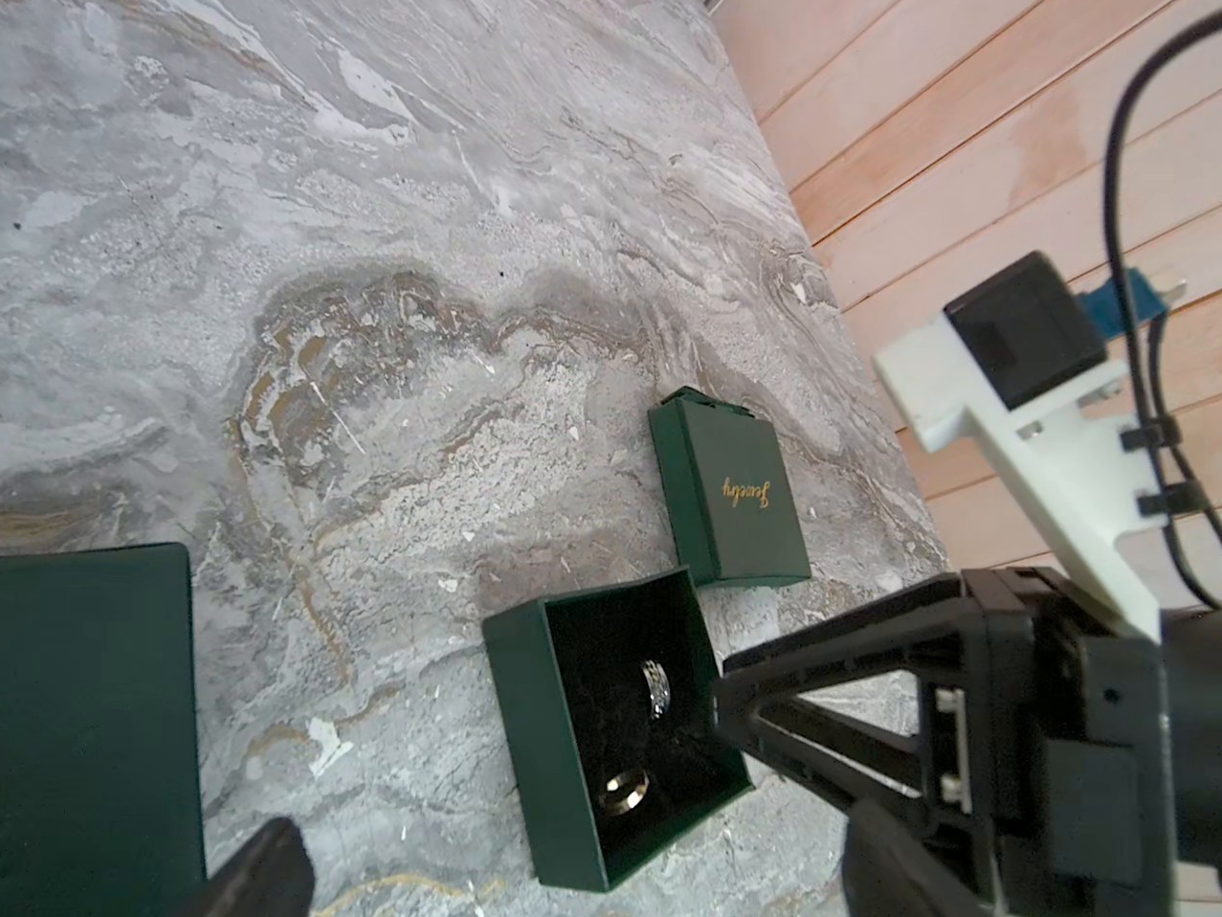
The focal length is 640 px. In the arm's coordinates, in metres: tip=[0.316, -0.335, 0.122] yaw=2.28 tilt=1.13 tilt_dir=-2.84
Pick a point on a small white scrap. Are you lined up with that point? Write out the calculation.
Small white scrap: pixel (333, 745)
Spot straight below the gripper: (314, 847)
Error right in the picture ~ 0.001 m
Error up in the picture ~ 0.023 m
Picture right, in the arm's axes = (cos(yaw), sin(yaw)) = (cos(2.28), sin(2.28)) = (-0.651, 0.759)
Picture up, in the arm's axes = (-sin(yaw), cos(yaw)) = (-0.759, -0.651)
Move = error right * picture right + error up * picture up = 0.001 * (-0.651, 0.759) + 0.023 * (-0.759, -0.651) = (-0.018, -0.014) m
Target = tip + move = (0.316, -0.335) + (-0.018, -0.014) = (0.298, -0.349) m
Length of the move = sqrt((-0.018)**2 + (-0.014)**2) = 0.023 m
Lined up (within 0.02 m)? 0.023 >= 0.02, so no
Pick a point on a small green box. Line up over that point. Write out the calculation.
Small green box: pixel (735, 522)
Spot straight below the gripper: (314, 847)
Error right in the picture ~ 0.166 m
Error up in the picture ~ 0.128 m
Picture right, in the arm's axes = (cos(yaw), sin(yaw)) = (cos(2.28), sin(2.28)) = (-0.651, 0.759)
Picture up, in the arm's axes = (-sin(yaw), cos(yaw)) = (-0.759, -0.651)
Move = error right * picture right + error up * picture up = 0.166 * (-0.651, 0.759) + 0.128 * (-0.759, -0.651) = (-0.205, 0.043) m
Target = tip + move = (0.316, -0.335) + (-0.205, 0.043) = (0.111, -0.292) m
Length of the move = sqrt((-0.205)**2 + 0.043**2) = 0.209 m
Lined up before the move (within 0.02 m)? 0.209 >= 0.02, so no
